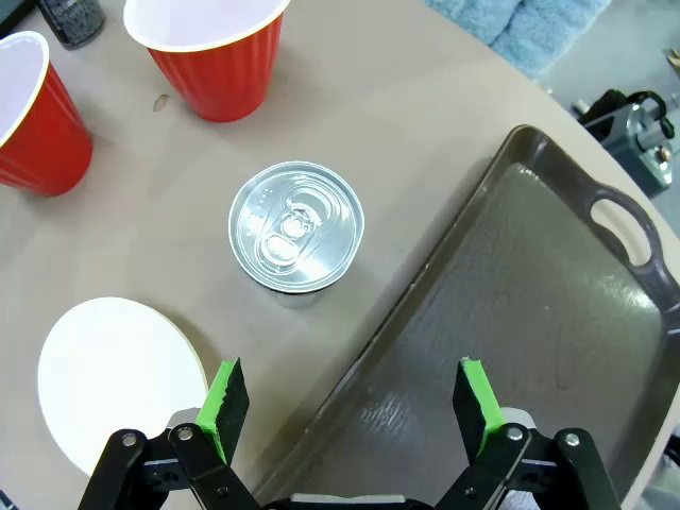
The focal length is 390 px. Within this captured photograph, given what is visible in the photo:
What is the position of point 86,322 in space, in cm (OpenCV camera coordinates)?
(-14.7, 3.3, 18.3)

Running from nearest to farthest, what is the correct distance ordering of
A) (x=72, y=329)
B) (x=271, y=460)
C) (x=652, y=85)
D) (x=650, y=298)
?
(x=72, y=329) → (x=271, y=460) → (x=650, y=298) → (x=652, y=85)

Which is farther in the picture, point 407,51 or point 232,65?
point 407,51

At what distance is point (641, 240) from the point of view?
0.965 ft

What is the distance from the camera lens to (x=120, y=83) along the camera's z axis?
0.26 meters

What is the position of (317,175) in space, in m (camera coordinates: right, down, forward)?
(-0.011, -0.033, 0.144)

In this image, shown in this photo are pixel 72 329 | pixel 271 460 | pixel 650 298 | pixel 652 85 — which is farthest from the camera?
pixel 652 85

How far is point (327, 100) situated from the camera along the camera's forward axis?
0.28 metres

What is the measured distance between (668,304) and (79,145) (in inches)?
20.31

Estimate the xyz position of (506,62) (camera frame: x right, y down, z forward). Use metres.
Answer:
(0.150, -0.188, 0.306)

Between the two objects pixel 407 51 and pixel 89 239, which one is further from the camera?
pixel 407 51

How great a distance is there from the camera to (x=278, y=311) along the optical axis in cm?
24.6

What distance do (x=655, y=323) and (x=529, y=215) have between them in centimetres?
17.8

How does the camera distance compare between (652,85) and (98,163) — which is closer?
(98,163)

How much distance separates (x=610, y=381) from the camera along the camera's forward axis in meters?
0.27

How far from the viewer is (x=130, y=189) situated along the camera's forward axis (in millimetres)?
246

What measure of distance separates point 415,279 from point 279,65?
0.20 meters

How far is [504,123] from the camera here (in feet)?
0.96

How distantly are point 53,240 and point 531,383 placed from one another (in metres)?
0.37

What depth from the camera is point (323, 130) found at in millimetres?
270

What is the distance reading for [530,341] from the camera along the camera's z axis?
0.26 m

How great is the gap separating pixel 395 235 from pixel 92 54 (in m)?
0.31

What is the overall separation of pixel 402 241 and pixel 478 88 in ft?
0.52
